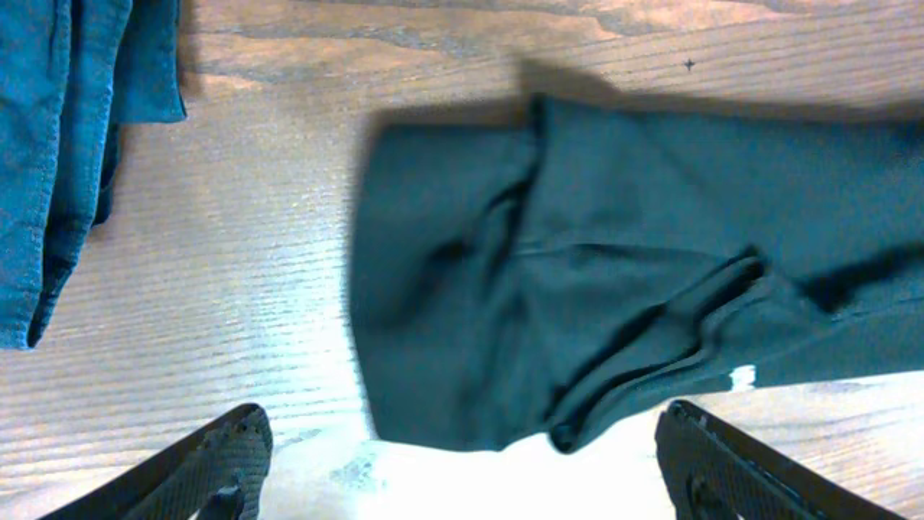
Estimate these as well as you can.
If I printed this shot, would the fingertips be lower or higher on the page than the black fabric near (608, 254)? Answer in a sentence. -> In the shot, the fingertips appear lower than the black fabric near (608, 254).
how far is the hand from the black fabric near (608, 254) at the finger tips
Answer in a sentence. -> The gap from the gripper tips to the black fabric near (608, 254) is around 186 millimeters.
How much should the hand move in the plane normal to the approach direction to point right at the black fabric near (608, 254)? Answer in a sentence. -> The sideways and vertical offset from the gripper's axis to the black fabric near (608, 254) is 80 millimeters to the right and 39 millimeters down.
